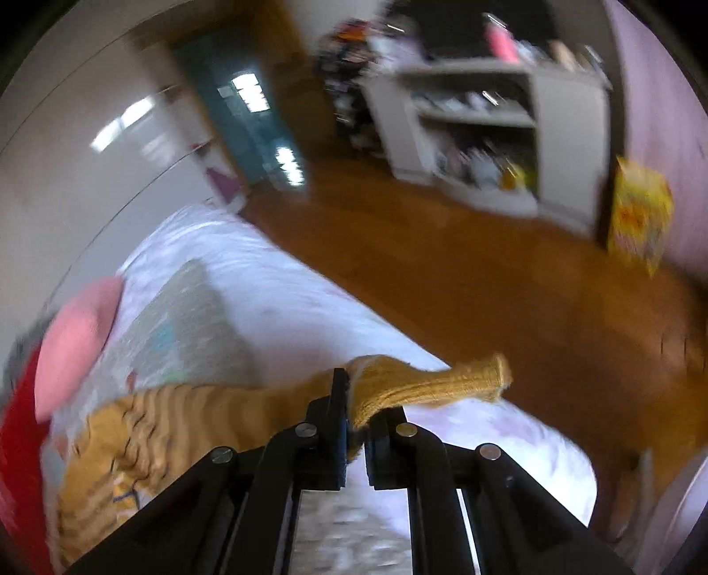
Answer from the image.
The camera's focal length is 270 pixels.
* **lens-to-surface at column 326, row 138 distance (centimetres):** 214
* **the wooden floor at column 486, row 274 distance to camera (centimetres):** 90
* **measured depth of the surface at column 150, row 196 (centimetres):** 147
